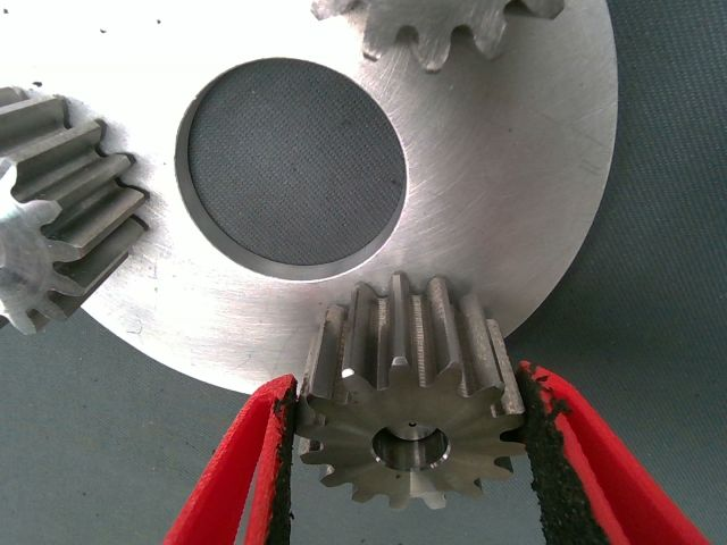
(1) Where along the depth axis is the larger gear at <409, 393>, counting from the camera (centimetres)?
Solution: Roughly 8 cm.
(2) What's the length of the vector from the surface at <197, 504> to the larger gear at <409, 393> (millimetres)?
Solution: Around 39 mm, point to point.
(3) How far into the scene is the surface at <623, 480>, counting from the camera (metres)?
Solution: It's roughly 0.06 m from the lens.
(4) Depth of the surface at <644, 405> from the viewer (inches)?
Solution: Estimated at 5 in.
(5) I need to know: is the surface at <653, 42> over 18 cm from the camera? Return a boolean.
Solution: false
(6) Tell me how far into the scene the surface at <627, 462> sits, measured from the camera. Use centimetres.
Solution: The camera is 6 cm from the surface at <627, 462>.
